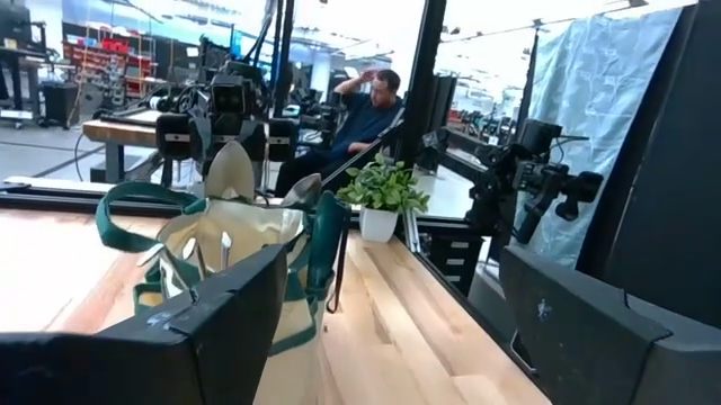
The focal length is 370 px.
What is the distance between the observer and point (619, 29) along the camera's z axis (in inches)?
54.17

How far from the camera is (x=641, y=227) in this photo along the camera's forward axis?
144.2 centimetres

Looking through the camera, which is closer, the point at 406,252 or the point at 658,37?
the point at 406,252

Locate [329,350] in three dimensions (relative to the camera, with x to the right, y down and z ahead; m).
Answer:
(-0.041, 0.179, 0.446)

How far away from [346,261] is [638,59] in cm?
142.3

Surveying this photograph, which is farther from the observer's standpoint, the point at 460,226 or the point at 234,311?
the point at 460,226

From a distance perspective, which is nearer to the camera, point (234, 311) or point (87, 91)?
point (234, 311)

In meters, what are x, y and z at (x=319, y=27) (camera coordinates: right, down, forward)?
(-0.394, -1.606, 3.282)

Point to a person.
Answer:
[366,107]

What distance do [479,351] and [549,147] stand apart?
1.614ft

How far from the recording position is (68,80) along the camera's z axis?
369.1 centimetres

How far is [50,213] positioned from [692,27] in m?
1.937

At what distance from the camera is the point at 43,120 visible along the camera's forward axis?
3794 mm

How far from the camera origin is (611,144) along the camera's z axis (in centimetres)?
147.7

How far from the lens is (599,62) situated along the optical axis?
143.7 centimetres

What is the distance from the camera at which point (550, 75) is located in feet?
5.287

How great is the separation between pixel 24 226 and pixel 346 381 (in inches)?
24.15

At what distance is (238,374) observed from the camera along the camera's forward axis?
0.075 meters
